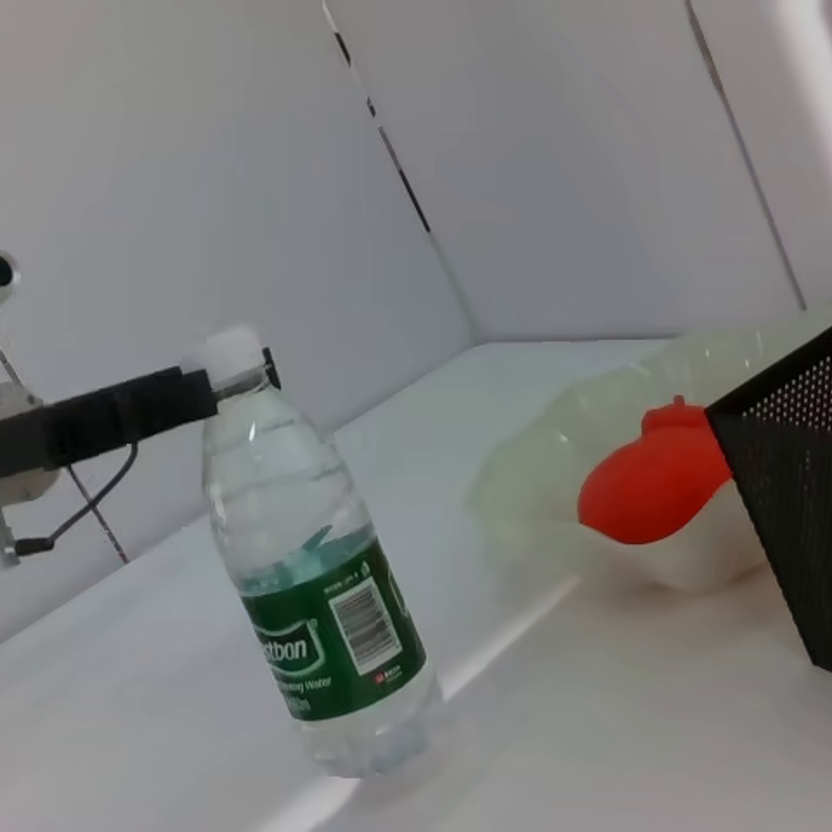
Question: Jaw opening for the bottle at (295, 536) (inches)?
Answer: 2.2 inches

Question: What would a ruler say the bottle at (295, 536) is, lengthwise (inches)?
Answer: 7.0 inches

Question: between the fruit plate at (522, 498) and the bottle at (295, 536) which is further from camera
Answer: the fruit plate

